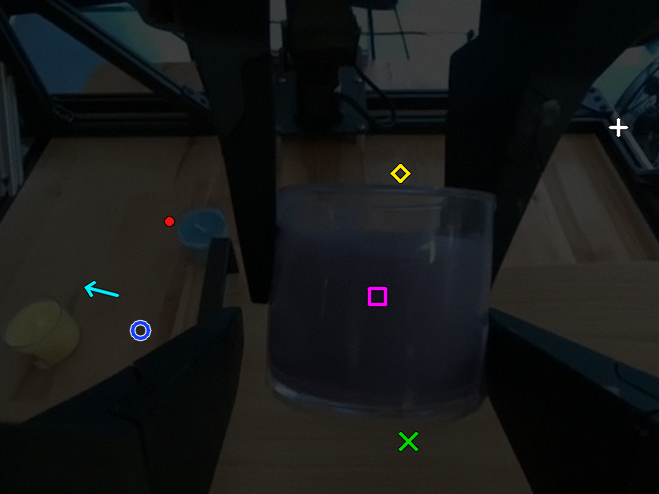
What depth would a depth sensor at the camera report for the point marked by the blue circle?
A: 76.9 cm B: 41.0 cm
B
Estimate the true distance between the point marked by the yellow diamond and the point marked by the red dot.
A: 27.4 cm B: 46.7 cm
A
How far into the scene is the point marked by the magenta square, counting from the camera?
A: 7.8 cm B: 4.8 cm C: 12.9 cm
A
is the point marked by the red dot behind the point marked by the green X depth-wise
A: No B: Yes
B
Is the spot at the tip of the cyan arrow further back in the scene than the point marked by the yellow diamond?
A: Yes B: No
B
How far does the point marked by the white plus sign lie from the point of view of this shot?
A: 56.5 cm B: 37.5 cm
A
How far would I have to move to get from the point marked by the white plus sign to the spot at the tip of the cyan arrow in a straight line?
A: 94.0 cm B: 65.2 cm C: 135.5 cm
B
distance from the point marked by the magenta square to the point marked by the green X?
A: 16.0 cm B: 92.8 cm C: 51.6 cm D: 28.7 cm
A
